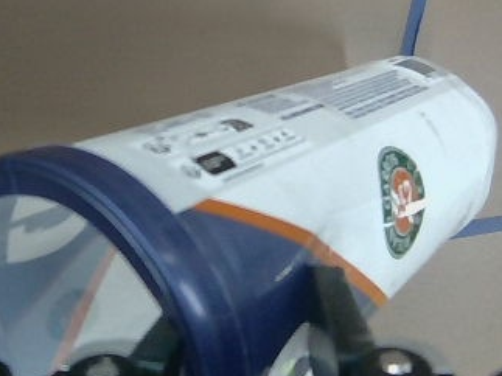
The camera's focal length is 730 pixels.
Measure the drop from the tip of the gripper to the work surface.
Roughly 4.3 inches
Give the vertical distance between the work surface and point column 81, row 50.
Roughly 0.0 inches
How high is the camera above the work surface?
Roughly 8.4 inches
